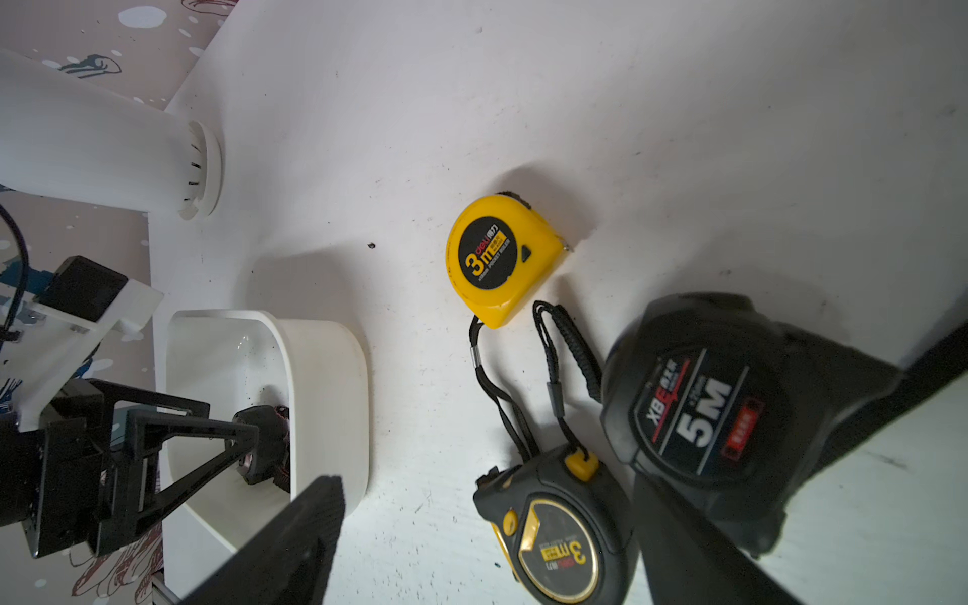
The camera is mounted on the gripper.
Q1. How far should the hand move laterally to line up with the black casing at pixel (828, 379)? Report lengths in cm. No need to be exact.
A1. 10 right

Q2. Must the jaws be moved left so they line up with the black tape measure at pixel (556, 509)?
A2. No

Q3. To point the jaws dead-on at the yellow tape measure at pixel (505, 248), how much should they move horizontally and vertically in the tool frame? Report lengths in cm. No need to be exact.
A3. 1 right / 3 up

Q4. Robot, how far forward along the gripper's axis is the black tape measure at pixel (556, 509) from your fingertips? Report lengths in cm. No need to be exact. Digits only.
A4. 3

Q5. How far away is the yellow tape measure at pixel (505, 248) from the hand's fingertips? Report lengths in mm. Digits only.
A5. 105

